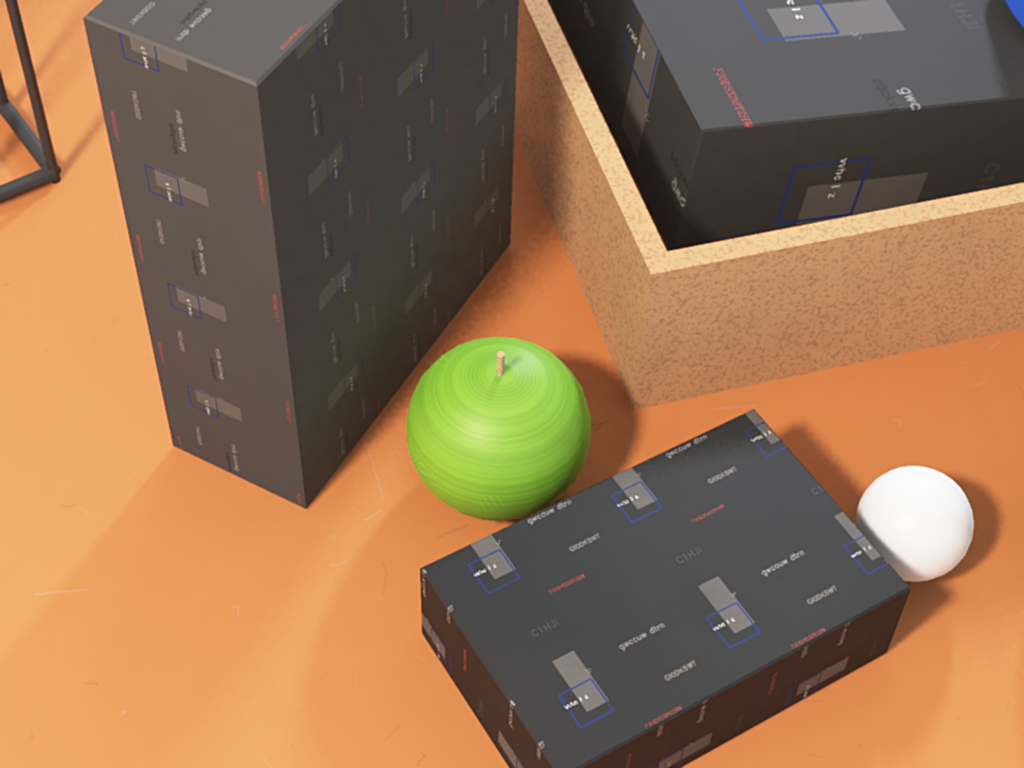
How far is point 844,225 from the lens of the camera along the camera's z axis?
1.984 feet

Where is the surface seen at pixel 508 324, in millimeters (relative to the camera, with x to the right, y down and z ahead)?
(-1, -24, 671)

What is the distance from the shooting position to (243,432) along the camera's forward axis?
59.4 cm

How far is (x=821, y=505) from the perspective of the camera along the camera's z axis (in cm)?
56.7

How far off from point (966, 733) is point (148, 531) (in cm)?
29.0

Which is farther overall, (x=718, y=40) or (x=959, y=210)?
(x=718, y=40)

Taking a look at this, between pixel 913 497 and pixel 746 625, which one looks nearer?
pixel 746 625

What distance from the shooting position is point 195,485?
617 millimetres

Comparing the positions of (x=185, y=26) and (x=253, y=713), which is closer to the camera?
(x=185, y=26)

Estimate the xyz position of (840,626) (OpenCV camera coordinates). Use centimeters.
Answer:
(10.4, 7.7, 53.8)

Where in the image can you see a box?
(303, 206)

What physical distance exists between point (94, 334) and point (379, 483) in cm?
13.4

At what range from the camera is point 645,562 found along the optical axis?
550 mm

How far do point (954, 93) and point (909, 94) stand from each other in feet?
0.061

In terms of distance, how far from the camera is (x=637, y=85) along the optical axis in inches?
26.86

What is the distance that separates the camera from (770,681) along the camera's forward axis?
53.8 cm

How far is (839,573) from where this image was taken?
550mm

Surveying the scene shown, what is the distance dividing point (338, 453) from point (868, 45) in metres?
0.265
